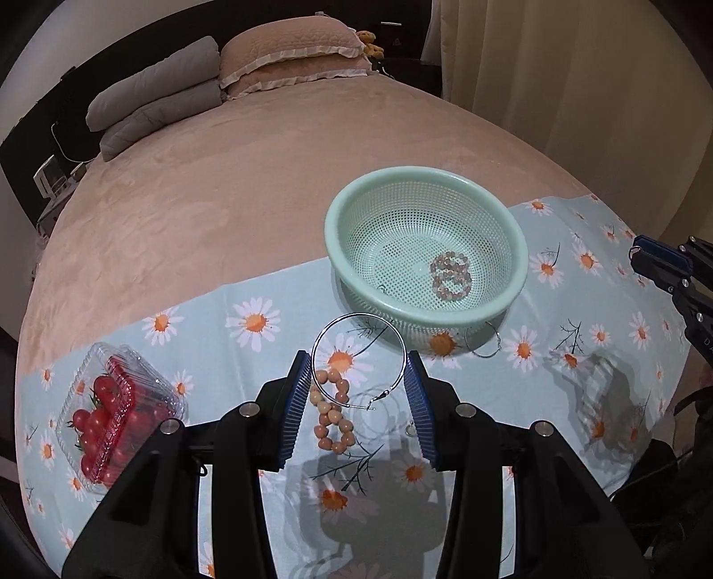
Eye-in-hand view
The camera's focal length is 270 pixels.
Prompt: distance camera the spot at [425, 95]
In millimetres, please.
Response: About 806 mm.

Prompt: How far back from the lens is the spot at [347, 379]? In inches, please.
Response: About 9.8 in.

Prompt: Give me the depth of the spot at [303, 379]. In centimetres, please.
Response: About 10.7 cm.

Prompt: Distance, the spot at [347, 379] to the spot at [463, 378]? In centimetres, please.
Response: About 11.5 cm.

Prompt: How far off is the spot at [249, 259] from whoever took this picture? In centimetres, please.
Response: About 32.6 cm.

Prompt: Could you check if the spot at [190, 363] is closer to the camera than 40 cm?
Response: Yes.

